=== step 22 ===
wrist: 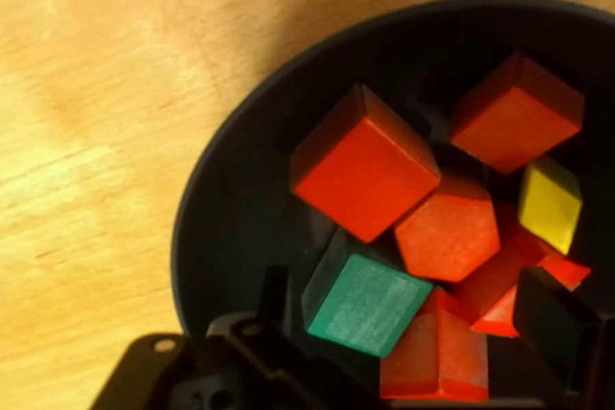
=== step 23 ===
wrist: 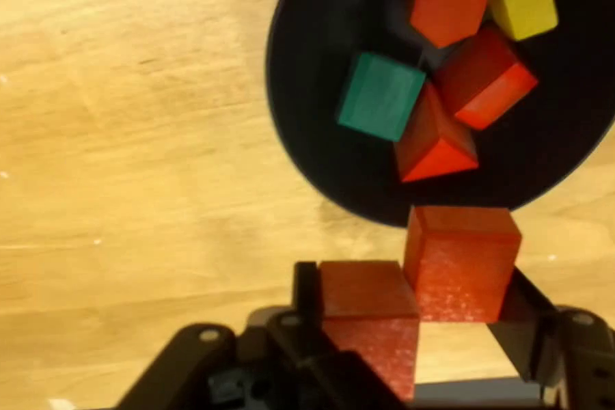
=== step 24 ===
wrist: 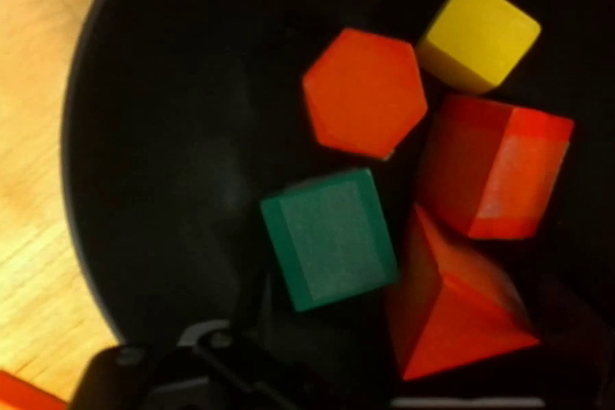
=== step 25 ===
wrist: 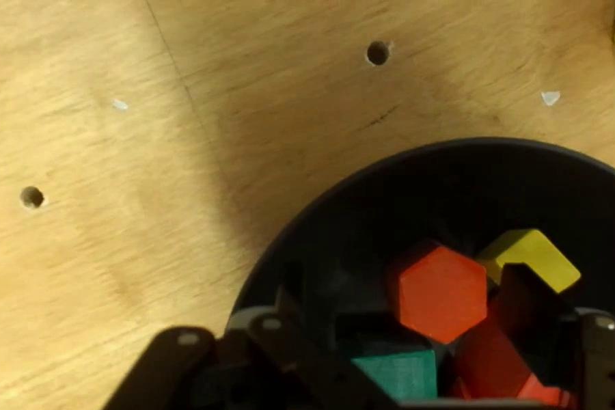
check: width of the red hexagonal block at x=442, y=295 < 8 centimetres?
yes
